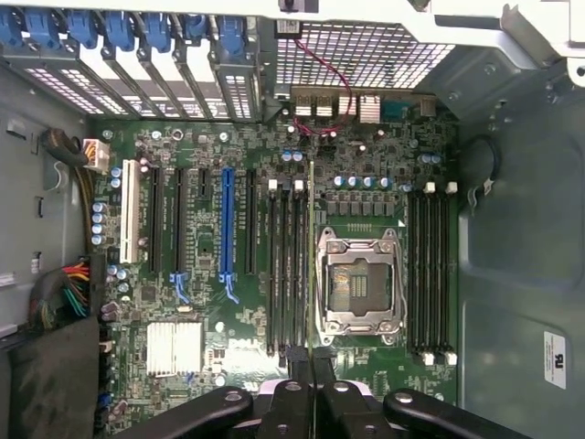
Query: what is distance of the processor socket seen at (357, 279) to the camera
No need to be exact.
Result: 13 in
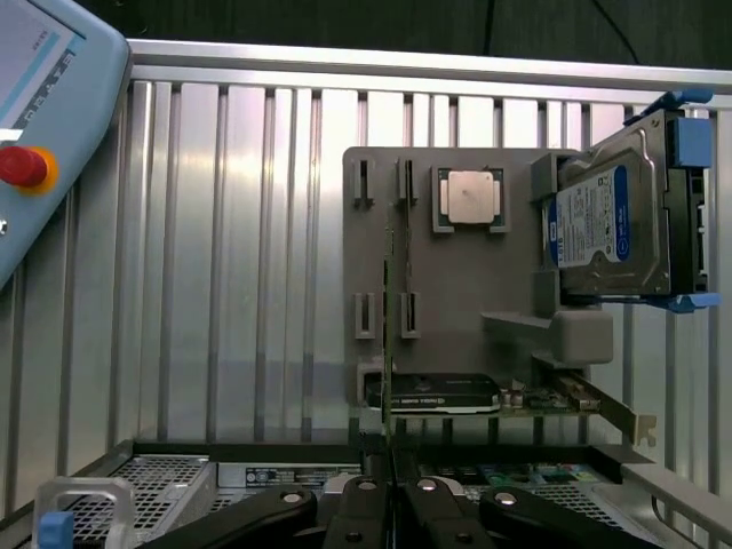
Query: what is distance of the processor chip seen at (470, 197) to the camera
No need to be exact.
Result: 15 in
